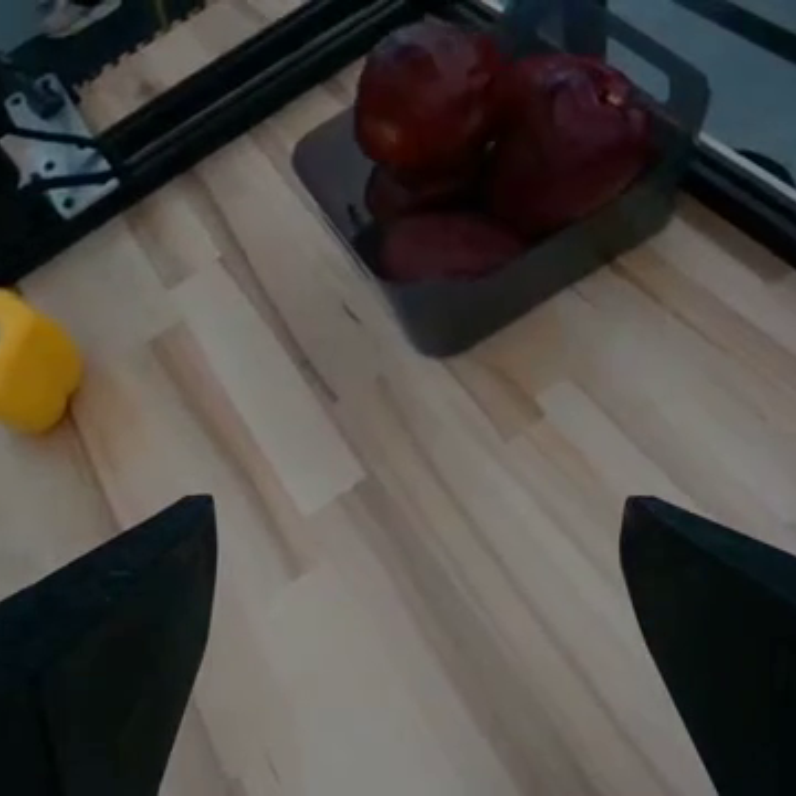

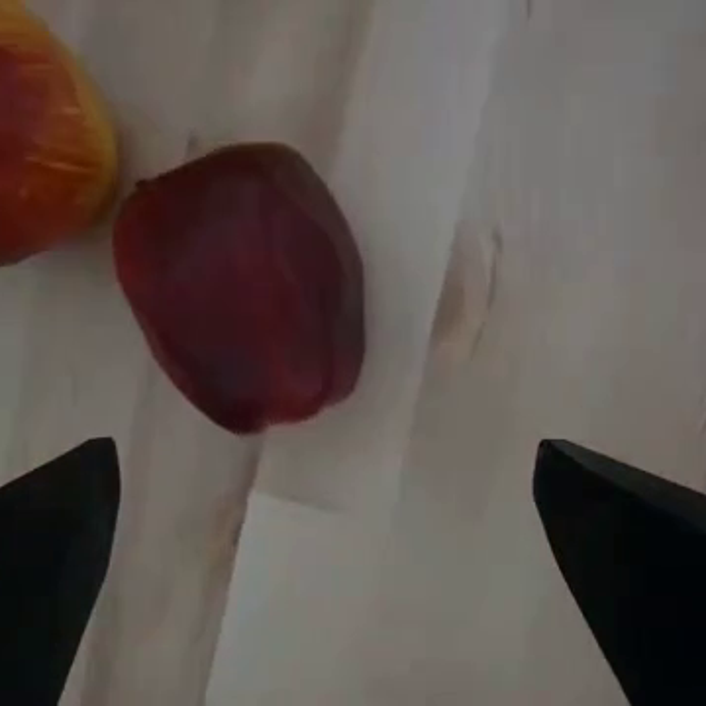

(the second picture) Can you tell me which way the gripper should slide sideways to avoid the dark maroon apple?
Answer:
right
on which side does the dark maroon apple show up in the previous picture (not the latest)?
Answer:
right
